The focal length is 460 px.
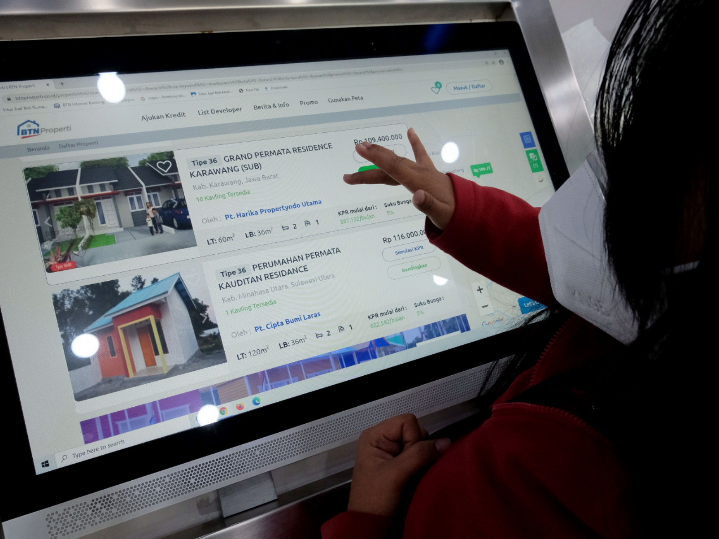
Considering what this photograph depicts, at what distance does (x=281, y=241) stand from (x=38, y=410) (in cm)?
33

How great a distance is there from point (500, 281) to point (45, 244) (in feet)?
1.84

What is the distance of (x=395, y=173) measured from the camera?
0.57 m

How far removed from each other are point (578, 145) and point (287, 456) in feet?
2.43

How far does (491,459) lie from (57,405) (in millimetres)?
443

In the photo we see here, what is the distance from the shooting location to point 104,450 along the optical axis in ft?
1.61

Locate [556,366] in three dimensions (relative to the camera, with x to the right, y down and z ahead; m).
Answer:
(0.22, 0.11, 0.51)

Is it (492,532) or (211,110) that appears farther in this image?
(211,110)

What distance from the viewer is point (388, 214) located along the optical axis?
0.67 metres

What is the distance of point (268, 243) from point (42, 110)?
0.97 ft

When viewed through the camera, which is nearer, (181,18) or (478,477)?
(478,477)

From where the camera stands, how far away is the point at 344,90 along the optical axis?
26.6 inches

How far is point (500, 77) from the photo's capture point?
782 millimetres

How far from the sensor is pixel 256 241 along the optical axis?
59cm

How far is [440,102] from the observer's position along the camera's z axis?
73cm

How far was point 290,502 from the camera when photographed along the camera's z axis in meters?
0.59

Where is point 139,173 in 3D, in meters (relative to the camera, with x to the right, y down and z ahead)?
(-0.27, -0.12, 0.55)

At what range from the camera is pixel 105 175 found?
1.77 feet

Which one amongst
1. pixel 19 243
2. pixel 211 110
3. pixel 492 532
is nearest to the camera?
pixel 492 532

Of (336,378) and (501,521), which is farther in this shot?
(336,378)

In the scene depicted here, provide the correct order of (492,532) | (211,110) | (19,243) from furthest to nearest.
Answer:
1. (211,110)
2. (19,243)
3. (492,532)

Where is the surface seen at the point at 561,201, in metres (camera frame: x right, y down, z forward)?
(0.20, -0.07, 0.45)

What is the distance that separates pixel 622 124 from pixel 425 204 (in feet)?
0.73
